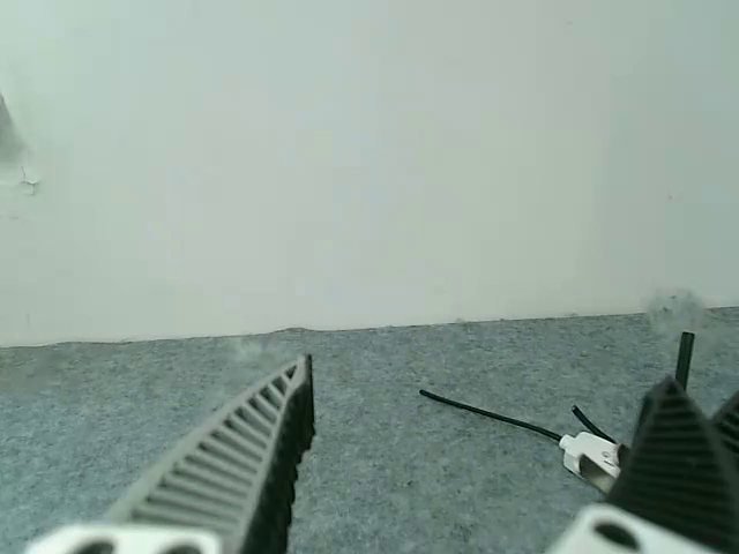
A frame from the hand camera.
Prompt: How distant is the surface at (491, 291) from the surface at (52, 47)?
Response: About 48.1 centimetres

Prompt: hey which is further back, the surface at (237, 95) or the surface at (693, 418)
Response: The surface at (237, 95)

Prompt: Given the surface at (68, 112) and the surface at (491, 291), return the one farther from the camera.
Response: The surface at (491, 291)

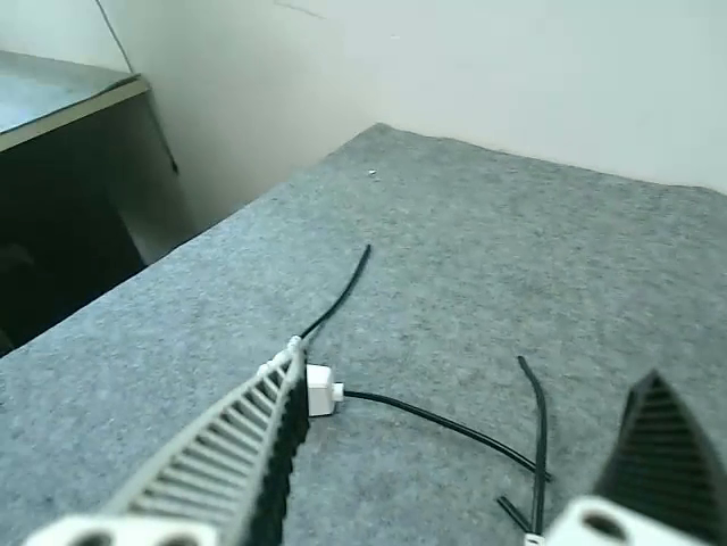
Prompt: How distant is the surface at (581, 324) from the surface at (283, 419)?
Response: About 30.5 centimetres

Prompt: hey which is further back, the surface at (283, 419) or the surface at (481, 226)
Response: The surface at (481, 226)

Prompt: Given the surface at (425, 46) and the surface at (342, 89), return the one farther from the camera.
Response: The surface at (342, 89)

